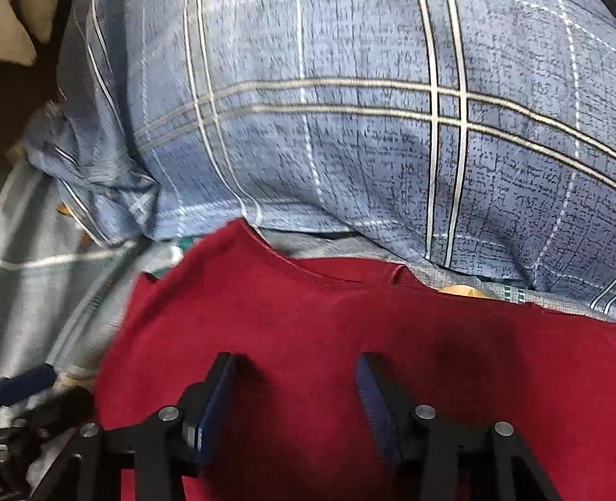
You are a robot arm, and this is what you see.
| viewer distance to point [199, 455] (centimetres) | 6 |
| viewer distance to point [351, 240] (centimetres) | 18 |
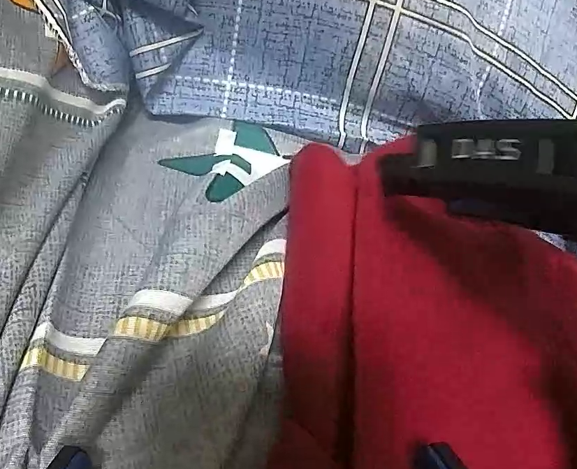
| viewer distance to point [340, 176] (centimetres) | 17 |
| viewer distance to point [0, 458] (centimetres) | 9 |
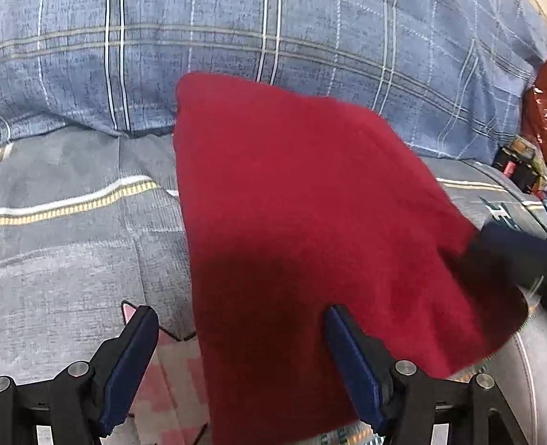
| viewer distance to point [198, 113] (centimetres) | 18 |
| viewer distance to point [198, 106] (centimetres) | 19 |
